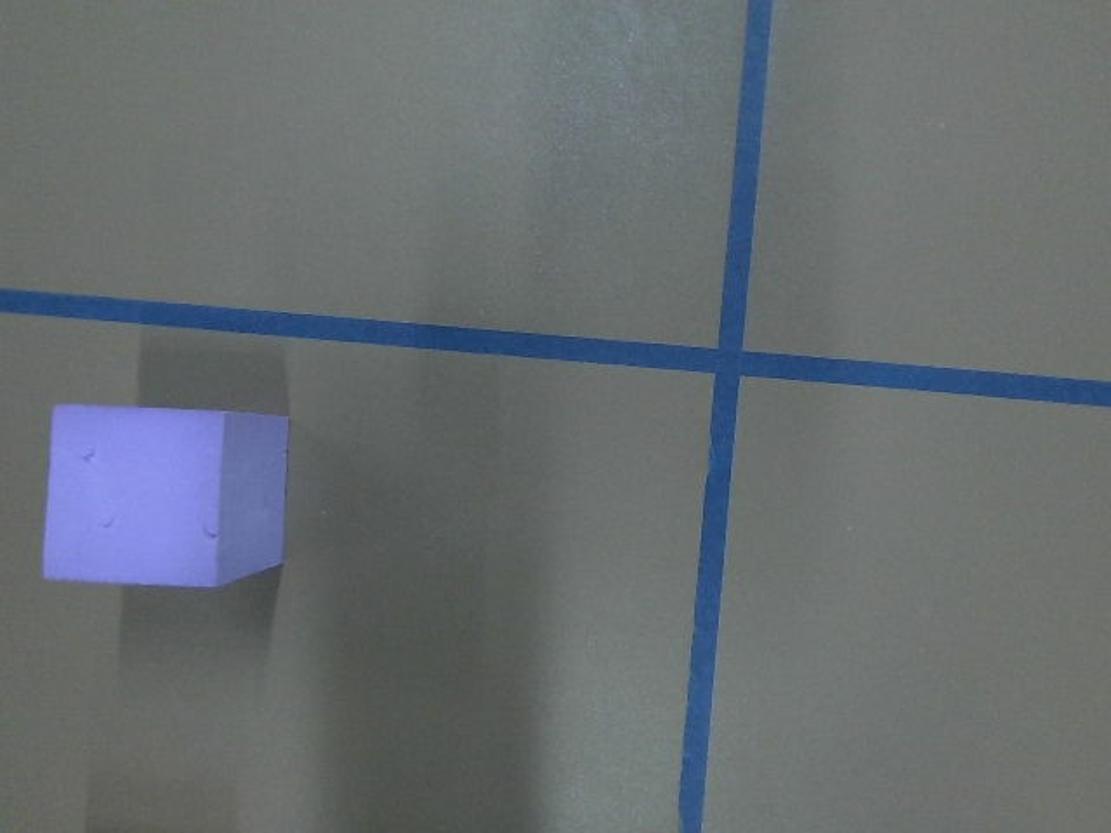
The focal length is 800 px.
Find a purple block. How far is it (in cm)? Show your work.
Position in the image: (167, 495)
Edge pixels: (161, 584), (170, 410)
Size in pixels = sqrt((170 - 161)^2 + (584 - 410)^2) = 174 px
True size ≈ 6.0 cm
Distance from the camera = focal length * true size / size in pixels = 800 * 6.0 / 174 = 27.6 cm
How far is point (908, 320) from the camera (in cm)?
33.4
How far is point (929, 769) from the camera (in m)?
0.328
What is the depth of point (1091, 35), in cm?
33.4
